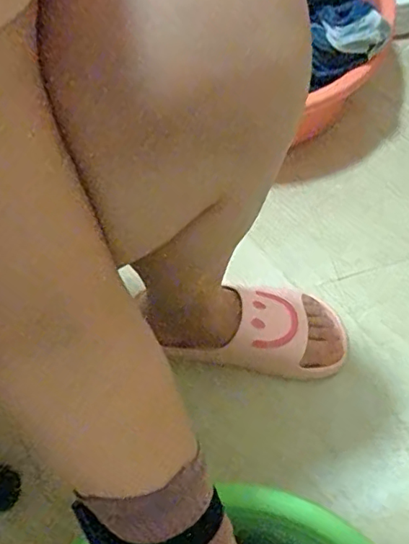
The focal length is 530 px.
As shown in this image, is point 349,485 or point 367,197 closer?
point 349,485

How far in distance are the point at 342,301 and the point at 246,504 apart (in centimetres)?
30.4

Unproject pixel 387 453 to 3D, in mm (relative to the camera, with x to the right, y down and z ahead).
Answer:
(203, 200, 548)

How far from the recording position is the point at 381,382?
1.931 feet

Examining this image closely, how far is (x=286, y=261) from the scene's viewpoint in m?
0.69

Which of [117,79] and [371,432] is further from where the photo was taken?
[371,432]

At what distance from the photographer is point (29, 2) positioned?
0.23m

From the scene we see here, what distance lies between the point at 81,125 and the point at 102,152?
0.041 ft

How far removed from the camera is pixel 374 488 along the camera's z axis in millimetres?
530

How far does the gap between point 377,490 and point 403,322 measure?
0.677 ft

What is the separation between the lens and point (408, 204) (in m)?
0.71

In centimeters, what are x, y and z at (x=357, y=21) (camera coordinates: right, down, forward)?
(16.8, -26.1, 62.2)

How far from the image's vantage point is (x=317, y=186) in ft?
2.39

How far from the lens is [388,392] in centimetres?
58.2

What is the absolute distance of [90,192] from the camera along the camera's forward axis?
0.862ft

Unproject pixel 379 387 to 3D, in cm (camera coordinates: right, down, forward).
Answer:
(20.3, 13.2, 58.6)

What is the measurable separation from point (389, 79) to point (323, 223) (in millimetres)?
292

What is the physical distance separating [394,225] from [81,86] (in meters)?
0.54

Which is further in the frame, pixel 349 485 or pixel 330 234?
pixel 330 234

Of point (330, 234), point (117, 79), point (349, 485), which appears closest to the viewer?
point (117, 79)

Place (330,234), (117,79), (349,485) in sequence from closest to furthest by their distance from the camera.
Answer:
(117,79), (349,485), (330,234)

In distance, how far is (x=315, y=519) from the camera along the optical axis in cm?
42.0

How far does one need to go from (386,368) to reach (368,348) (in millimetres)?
33
